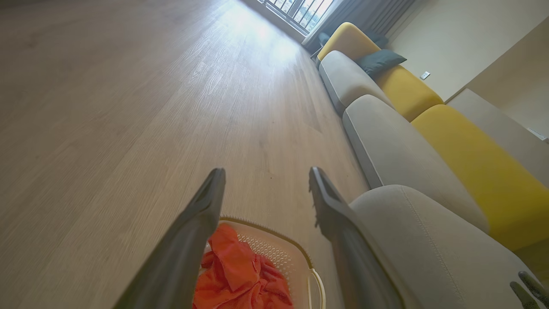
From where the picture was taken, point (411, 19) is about 290.8 cm away.
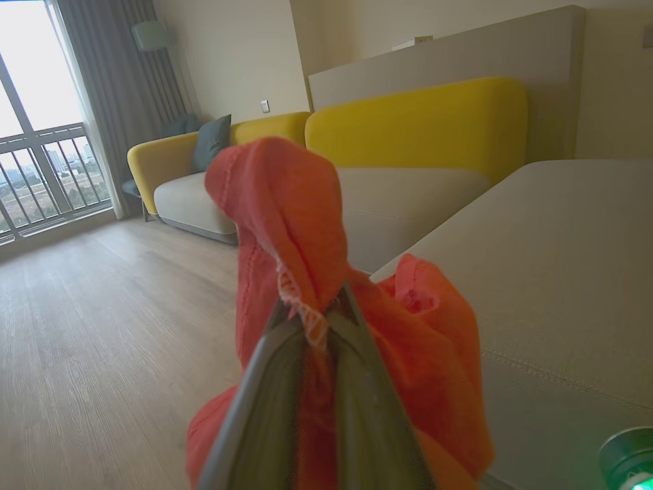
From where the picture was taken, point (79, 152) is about 294.1 cm away.
